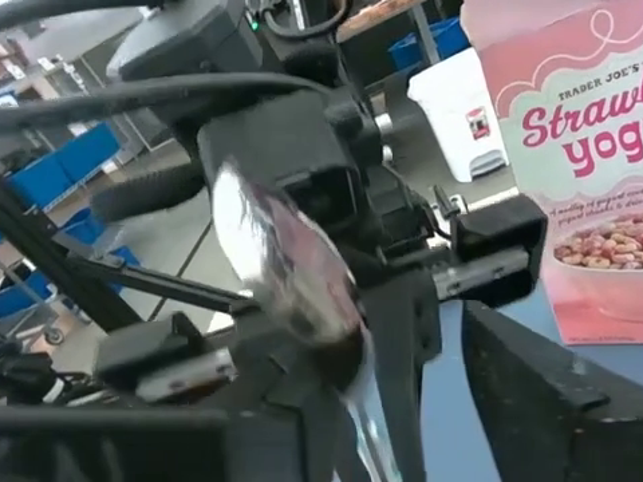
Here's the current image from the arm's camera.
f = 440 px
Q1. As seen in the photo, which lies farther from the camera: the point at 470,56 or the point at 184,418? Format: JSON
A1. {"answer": "point at 470,56"}

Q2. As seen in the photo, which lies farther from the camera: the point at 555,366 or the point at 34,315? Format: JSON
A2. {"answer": "point at 34,315"}

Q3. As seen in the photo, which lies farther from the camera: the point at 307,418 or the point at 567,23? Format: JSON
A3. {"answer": "point at 567,23"}

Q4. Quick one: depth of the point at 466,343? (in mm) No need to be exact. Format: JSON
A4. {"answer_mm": 96}

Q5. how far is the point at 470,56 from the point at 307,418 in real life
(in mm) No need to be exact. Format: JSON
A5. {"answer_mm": 2249}

